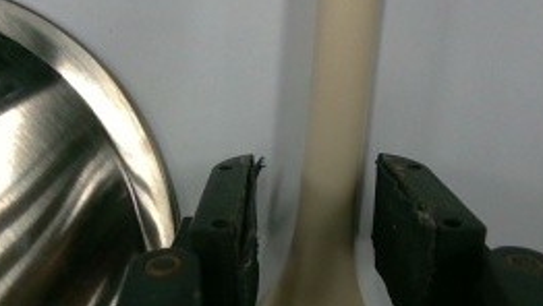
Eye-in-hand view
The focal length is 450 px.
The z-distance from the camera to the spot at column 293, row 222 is 96mm.
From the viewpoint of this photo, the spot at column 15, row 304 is 113mm away.
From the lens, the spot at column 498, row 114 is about 109mm away.
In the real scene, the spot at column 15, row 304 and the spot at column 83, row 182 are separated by 36mm, point to point.
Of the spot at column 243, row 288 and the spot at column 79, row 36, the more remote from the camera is the spot at column 79, row 36.
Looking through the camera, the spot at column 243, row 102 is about 113mm away.
